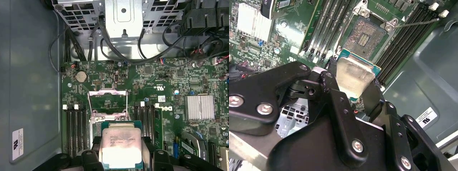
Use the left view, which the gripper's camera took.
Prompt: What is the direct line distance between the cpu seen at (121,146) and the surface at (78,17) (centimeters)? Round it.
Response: 21 cm

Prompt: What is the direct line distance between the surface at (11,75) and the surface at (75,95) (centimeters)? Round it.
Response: 12 cm

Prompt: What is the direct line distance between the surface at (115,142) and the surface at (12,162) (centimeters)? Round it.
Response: 11 cm

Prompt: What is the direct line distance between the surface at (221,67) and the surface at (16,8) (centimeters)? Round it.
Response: 32 cm

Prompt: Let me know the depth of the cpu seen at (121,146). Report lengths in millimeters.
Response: 147 mm

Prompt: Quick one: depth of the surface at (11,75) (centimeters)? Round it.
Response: 15 cm

